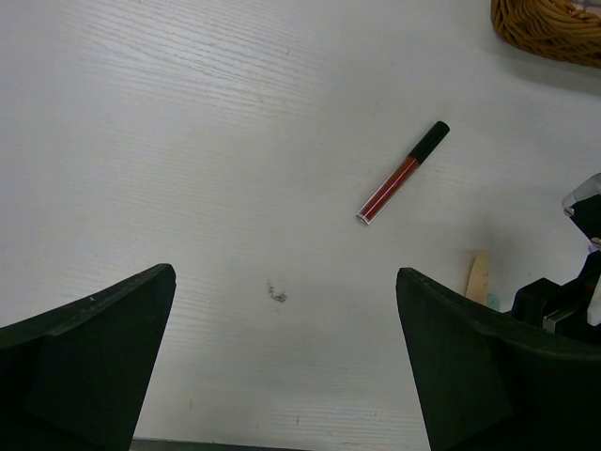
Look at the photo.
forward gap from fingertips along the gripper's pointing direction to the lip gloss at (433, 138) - 6.5 in.
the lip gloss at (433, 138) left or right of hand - Right.
